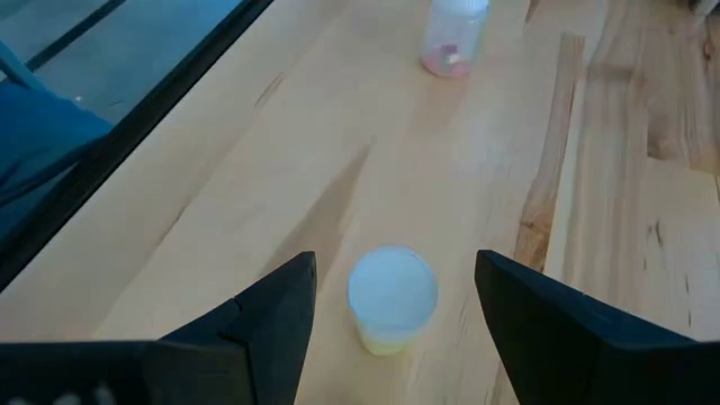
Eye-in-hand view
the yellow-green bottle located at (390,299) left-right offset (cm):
0.4 to the left
